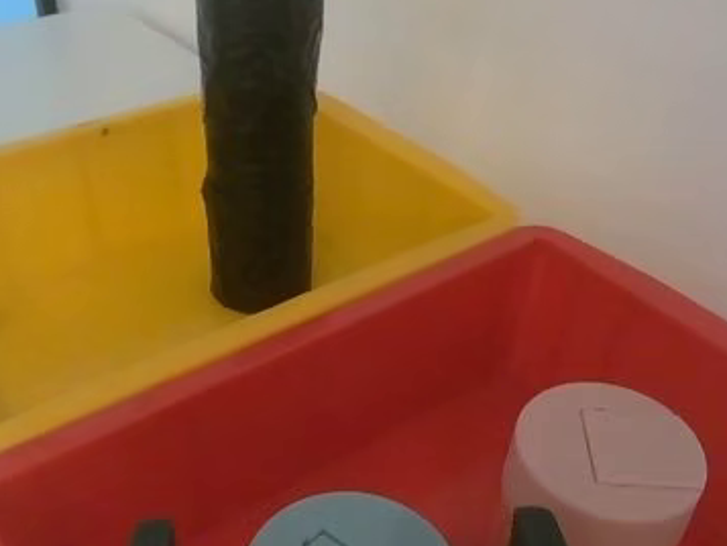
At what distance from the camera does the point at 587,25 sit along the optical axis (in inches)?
13.85

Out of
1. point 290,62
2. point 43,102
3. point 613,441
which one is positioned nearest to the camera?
point 613,441

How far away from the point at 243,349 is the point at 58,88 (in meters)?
0.375

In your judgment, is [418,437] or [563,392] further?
[418,437]

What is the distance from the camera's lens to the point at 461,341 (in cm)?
31.8

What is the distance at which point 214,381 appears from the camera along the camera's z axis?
0.242m

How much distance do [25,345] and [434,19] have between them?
254 millimetres

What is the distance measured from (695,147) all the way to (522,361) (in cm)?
10.8

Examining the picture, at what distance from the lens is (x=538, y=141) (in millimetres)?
389

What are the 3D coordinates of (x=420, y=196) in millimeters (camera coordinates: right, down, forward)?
(25, -33, 366)

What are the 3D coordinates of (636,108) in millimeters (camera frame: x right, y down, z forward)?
(112, -67, 346)

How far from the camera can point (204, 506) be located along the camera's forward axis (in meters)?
0.261

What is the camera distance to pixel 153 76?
0.576 metres

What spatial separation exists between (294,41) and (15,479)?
0.177 meters

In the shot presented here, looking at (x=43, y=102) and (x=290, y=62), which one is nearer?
(x=290, y=62)

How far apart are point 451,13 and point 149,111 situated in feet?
0.504

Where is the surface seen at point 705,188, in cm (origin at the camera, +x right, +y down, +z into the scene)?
(13.6, -3.3, 33.2)

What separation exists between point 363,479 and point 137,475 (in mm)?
92

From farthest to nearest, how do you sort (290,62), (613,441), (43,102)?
(43,102) > (290,62) > (613,441)

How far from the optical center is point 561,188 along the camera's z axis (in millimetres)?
386

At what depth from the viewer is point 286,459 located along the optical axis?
11.00 inches

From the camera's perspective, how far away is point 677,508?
0.196 m
